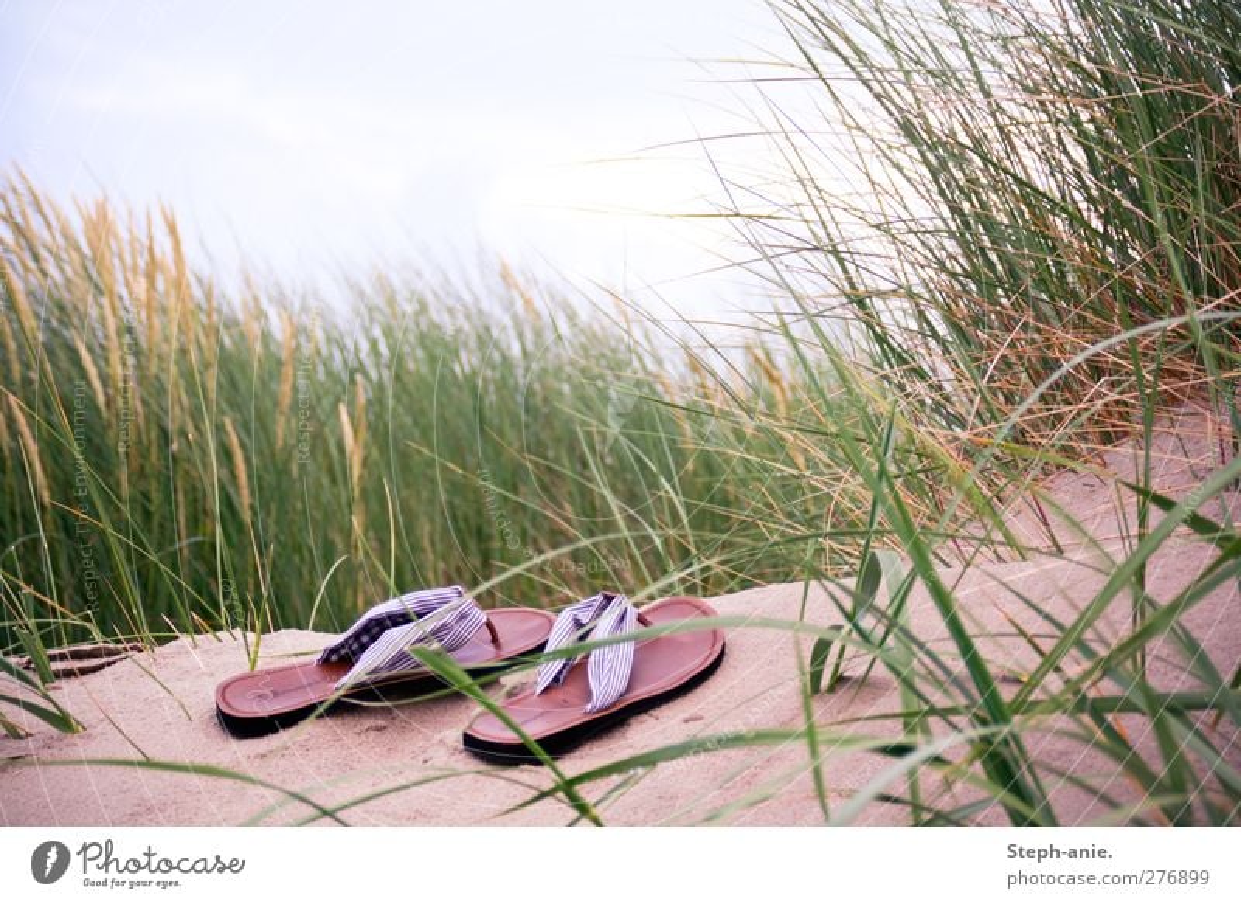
Less than 160 cm between the lens and the toe post strap at [407, 632]? Yes or no?

Yes

Find the distance between the brown leather flip-flop at [402, 669] and the camera. Answer in centimeters. Leave out the unit.

91.5

Estimate how far the brown leather flip-flop at [402, 669] lies from the spot at pixel [138, 536] in the physical scene. Answer in centimeters. Leave out the unit.

33.6

Calculate the distance from the toe post strap at [407, 632] to the spot at pixel [1099, 286]. Answer in centimeters. Leave out the unit.

53.6

Find the depth of the spot at pixel [138, 536]. Answer in centimeters. Leave out the unit.

113.4

Any idea how far the spot at pixel [943, 348] is from the spot at pixel [655, 691]? Answer in centimeters. Leave out the unit.

40.2

With the spot at pixel [655, 691] as zero, what's the depth of the spot at pixel [943, 348]? Answer in centimeters. Leave out the unit.

24.0

Given 200 cm, is the spot at pixel [1099, 286] nearer the camera than that? Yes or no?

Yes

